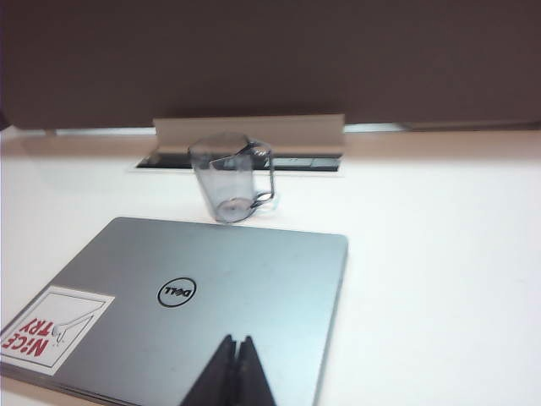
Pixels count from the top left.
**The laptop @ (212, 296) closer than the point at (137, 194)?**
Yes.

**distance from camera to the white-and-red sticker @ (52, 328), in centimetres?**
About 38.1 cm.

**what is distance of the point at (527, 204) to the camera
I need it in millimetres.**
Estimated at 467 mm.

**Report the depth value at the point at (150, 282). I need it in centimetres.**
It's roughly 41.6 cm from the lens.

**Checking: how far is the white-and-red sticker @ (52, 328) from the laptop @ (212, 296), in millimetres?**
I get 159 mm.

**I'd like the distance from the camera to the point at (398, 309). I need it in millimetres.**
Its depth is about 367 mm.

